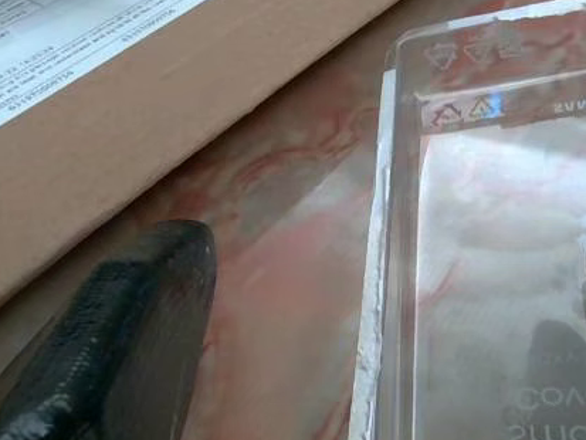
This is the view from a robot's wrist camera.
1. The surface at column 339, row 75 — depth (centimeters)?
18.0 centimeters
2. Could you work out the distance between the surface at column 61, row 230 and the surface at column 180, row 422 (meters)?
0.073 meters
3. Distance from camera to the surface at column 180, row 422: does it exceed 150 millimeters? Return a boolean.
false
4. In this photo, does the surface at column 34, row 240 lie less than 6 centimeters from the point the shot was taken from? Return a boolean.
false
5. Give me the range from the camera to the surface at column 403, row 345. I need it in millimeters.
121 millimeters
